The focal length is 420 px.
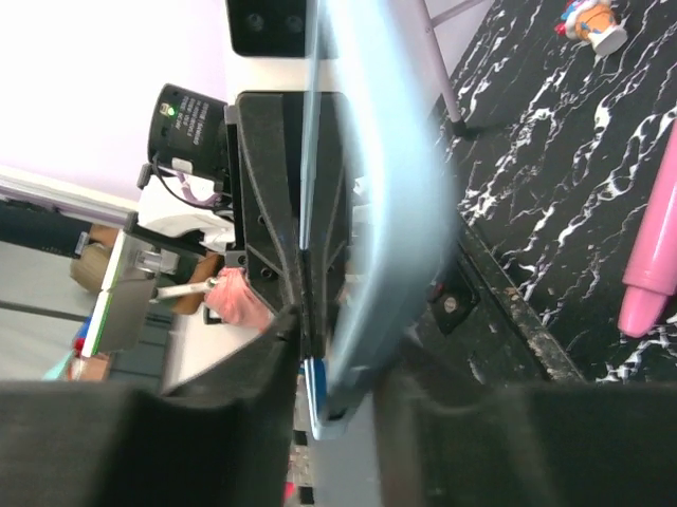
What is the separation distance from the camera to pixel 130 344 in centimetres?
100.8

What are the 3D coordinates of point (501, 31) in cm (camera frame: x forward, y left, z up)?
(57.0, -22.6, 31.5)

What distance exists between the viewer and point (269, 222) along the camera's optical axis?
18.2 cm

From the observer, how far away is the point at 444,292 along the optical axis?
0.538 meters

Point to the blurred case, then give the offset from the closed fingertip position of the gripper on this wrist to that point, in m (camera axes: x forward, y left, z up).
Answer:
(390,158), offset (-0.091, -0.009, 0.034)

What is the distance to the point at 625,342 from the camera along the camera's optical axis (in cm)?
32.2

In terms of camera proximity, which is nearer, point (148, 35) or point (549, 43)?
point (549, 43)

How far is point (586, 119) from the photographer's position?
1.335 feet

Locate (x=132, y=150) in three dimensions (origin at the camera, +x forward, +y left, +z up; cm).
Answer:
(71.0, 35.6, 18.5)

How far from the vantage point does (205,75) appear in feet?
2.140

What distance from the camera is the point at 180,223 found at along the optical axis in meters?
0.479

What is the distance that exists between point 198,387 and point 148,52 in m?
0.694

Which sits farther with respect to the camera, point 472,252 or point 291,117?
point 472,252

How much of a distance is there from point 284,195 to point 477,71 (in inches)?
20.93

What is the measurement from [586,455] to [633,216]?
1.273 ft

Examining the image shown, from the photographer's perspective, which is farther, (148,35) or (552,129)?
(148,35)

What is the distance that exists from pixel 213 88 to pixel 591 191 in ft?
1.850

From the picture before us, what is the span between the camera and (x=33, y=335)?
2.592m
